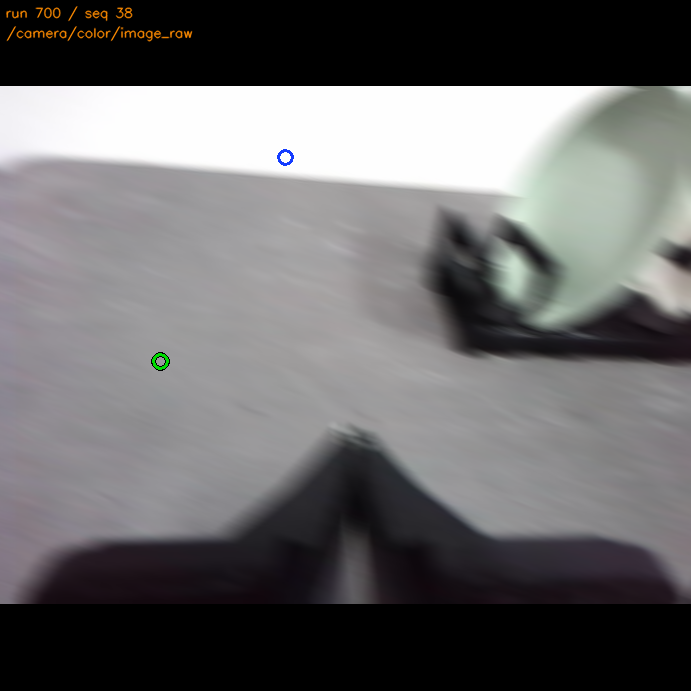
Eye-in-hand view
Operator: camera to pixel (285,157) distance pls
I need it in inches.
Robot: 28.1 in.
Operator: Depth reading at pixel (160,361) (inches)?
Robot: 13.0 in.
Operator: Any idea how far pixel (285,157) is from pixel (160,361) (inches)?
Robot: 18.8 in.
